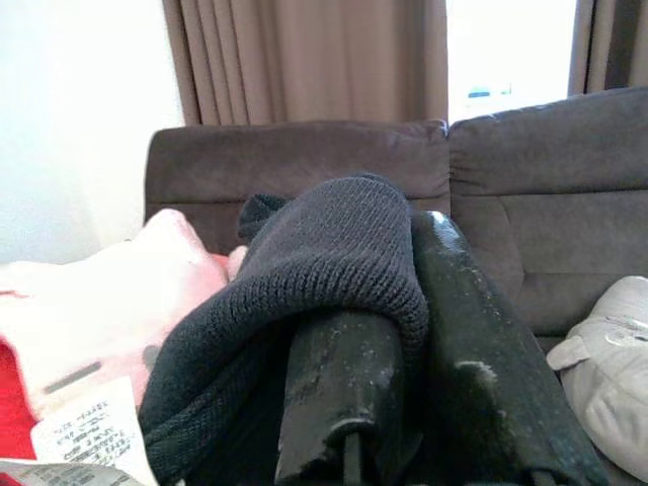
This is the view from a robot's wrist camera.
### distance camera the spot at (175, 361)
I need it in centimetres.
about 7.1 cm

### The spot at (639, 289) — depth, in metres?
about 0.737 m

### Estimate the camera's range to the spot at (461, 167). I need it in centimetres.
about 93.3 cm

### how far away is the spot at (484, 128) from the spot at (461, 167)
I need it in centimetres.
about 10.5 cm

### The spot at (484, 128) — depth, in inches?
about 36.7 in

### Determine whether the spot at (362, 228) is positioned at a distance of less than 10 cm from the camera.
yep

